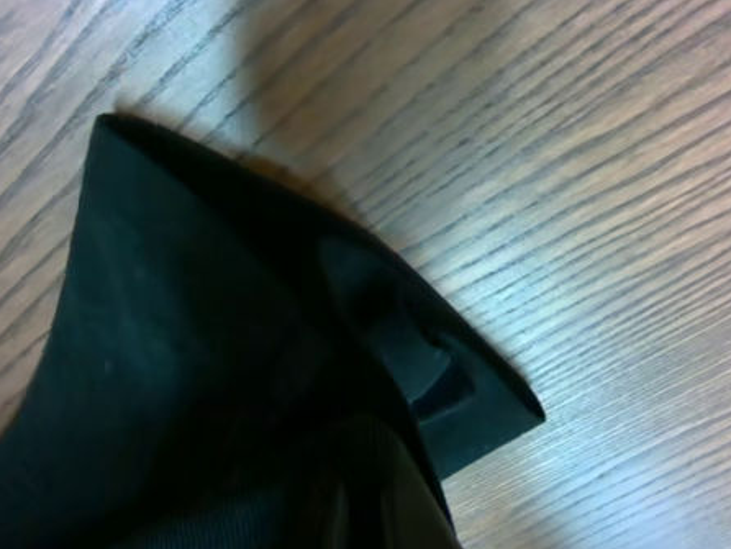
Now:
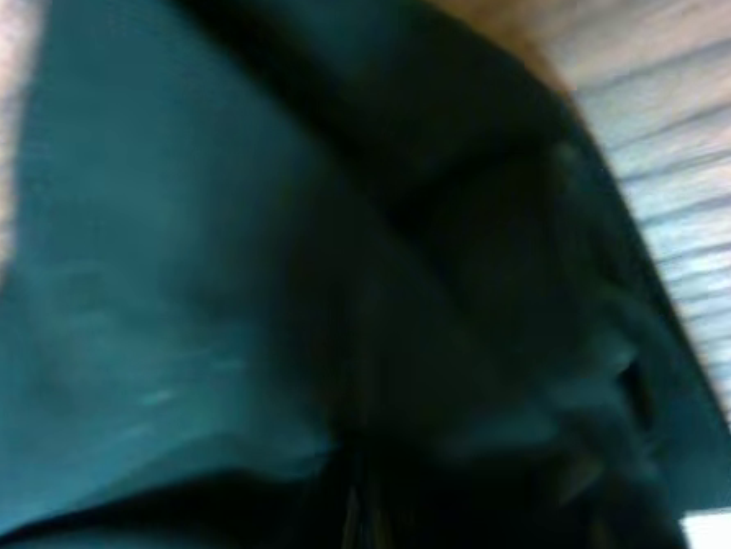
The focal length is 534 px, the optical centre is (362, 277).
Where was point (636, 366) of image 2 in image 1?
[436, 381]
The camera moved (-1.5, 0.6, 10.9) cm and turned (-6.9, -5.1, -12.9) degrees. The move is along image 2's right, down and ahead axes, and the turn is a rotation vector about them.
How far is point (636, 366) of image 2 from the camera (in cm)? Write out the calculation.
Match in image 1: (436, 381)
Lens distortion: small
Corrected for the turn = (436, 381) rotated by (6.9, 5.1, 12.9) degrees = (465, 336)
Shift in x = 465 - 636 = -171 px
Pixels from centre = 465 - 362 = 103 px
Depth = (focal length · move right - pixels from centre · move ahead) / shift = (534 · (-1.5) - 103 · 10.9) / (-171) = (-801 - 1122.7) / (-171) = -1923.7 / (-171) = 11.2 cm
